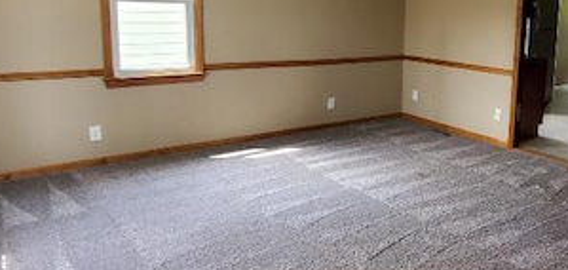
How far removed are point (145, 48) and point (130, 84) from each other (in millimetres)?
325

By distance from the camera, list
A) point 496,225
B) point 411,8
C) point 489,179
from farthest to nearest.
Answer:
point 411,8
point 489,179
point 496,225

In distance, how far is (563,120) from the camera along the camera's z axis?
17.9ft

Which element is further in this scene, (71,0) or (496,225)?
(71,0)

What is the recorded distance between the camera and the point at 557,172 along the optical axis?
3.77m

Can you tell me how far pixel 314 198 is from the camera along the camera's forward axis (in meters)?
3.52

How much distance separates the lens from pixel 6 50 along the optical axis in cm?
391

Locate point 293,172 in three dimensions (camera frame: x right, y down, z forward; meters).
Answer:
(0.11, 0.28, 4.05)

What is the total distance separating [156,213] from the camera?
3441 mm

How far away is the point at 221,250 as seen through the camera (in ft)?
9.62

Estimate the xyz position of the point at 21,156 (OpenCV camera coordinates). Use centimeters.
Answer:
(-181, 12, 413)

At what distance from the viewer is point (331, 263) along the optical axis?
2697 millimetres

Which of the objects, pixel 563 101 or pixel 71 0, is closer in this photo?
pixel 71 0

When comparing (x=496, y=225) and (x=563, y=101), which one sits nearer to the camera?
(x=496, y=225)

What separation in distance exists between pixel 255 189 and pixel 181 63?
1.47 metres

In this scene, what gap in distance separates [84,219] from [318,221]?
141 cm

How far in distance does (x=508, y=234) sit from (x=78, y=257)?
7.74ft

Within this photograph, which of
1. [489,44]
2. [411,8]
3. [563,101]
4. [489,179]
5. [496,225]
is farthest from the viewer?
[563,101]

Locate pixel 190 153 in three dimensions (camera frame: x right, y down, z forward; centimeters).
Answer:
(-75, 13, 463)

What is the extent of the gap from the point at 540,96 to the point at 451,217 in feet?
7.87

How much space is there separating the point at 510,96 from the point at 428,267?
2.53 m

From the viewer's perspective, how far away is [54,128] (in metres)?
4.18

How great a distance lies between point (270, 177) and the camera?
396 centimetres
